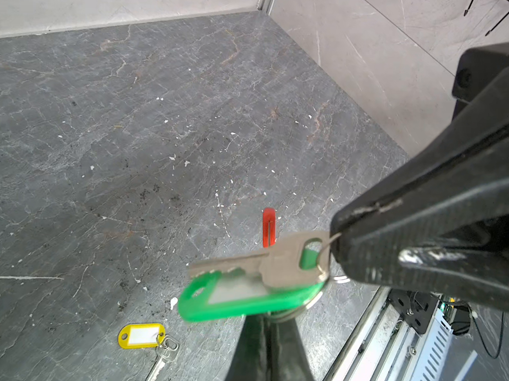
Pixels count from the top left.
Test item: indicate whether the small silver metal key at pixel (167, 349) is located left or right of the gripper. left
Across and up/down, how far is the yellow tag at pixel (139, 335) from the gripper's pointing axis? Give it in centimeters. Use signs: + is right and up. (-14.8, -21.5)
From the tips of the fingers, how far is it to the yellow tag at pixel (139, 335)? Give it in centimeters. 28.9
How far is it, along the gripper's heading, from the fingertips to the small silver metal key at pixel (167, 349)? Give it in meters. 0.119
